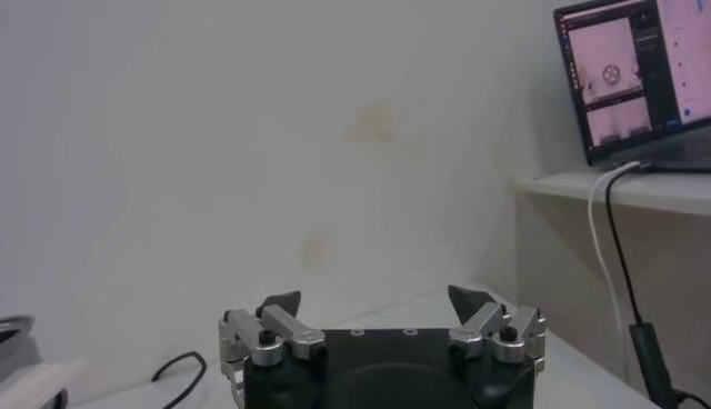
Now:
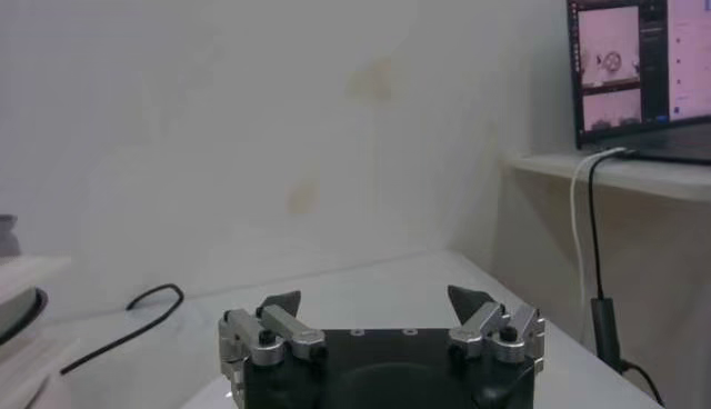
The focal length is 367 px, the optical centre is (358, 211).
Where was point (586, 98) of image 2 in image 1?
[589, 113]
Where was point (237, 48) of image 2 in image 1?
[236, 112]
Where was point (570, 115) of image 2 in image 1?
[576, 132]
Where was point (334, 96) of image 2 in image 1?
[336, 144]
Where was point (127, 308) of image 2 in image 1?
[152, 379]
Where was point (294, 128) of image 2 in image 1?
[300, 181]
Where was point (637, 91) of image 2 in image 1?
[642, 100]
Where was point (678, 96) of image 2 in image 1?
[686, 98]
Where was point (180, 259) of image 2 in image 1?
[200, 324]
